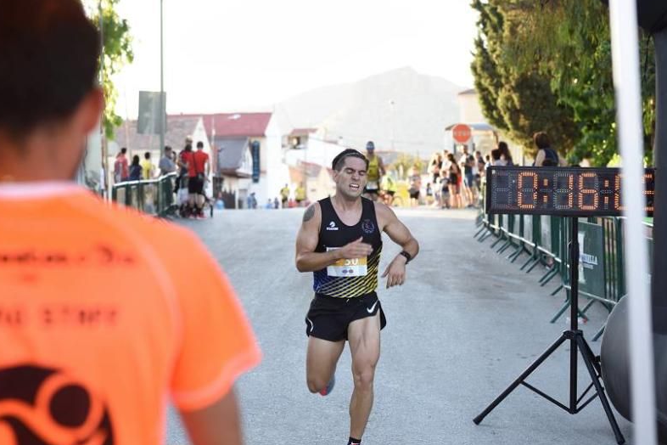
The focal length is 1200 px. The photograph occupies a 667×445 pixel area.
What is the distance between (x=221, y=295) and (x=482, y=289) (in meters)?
14.9

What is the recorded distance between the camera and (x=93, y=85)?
6.91ft

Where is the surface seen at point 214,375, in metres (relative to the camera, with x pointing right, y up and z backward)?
(-0.20, -0.25, -1.98)

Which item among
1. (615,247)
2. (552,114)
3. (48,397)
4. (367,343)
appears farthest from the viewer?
(552,114)

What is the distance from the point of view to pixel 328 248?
7347 mm

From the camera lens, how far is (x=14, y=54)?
199 cm

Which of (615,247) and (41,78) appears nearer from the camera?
(41,78)

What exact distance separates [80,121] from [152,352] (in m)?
0.43

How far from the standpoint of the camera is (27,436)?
6.14 feet

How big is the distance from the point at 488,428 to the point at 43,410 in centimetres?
683

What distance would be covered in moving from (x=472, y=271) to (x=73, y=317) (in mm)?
17102

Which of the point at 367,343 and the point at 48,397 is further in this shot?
the point at 367,343

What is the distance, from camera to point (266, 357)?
36.9ft

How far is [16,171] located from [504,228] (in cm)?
2054

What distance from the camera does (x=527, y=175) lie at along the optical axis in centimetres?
816

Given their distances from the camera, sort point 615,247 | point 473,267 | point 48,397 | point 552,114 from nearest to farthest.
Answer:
1. point 48,397
2. point 615,247
3. point 473,267
4. point 552,114

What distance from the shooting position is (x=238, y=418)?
2082 millimetres

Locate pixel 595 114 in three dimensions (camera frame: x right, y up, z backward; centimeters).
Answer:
(622, 257, -2868)

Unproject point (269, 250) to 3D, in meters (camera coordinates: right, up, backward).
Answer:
(-1.12, -0.50, -21.08)

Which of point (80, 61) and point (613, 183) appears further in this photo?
point (613, 183)

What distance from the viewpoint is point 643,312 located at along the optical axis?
107 inches

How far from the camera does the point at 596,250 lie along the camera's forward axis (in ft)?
43.6

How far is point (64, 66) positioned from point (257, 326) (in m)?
11.0
